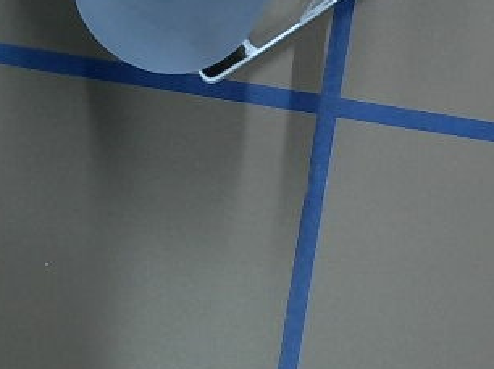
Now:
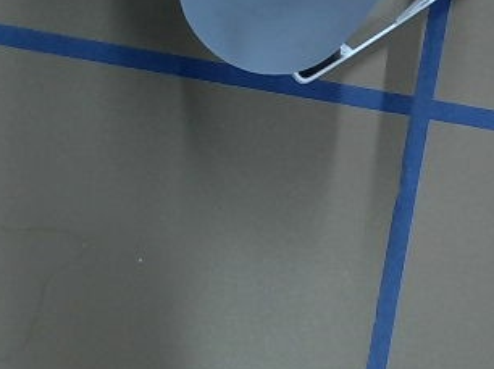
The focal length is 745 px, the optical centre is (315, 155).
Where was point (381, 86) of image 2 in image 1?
[288, 85]
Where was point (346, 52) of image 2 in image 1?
[250, 51]
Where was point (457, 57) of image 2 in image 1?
[362, 55]
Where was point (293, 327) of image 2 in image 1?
[204, 327]
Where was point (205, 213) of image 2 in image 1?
[113, 214]
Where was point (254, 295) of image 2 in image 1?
[164, 296]
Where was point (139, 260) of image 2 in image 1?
[46, 263]
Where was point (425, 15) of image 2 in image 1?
[330, 14]
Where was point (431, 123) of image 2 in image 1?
[338, 120]
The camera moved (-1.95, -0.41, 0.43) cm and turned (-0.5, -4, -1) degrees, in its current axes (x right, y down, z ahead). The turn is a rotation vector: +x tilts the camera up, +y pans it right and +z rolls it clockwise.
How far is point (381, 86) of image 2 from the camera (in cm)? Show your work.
Match in image 1: (288, 85)
Lens distortion: small
Corrected for the turn = (288, 85) rotated by (0.5, 4, 1) degrees = (341, 78)
Shift in x = 341 − 381 = -40 px
Pixels from centre = 341 − 315 = 26 px
Depth = (focal length × move right − pixels from centre × move ahead) / shift = (745 × (-1.95) − 26 × 0.43) / (-40) = (-1452.75 − 11.18) / (-40) = -1463.93 / (-40) = 36.6 cm
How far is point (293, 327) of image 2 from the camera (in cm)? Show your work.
Match in image 1: (204, 327)
Lens distortion: small
Corrected for the turn = (204, 327) rotated by (0.5, 4, 1) degrees = (254, 317)
Shift in x = 254 − 293 = -39 px
Pixels from centre = 254 − 315 = -61 px
Depth = (focal length × move right − pixels from centre × move ahead) / shift = (745 × (-1.95) − (-61) × 0.43) / (-39) = (-1452.75 − (-26.23)) / (-39) = -1426.52 / (-39) = 36.6 cm
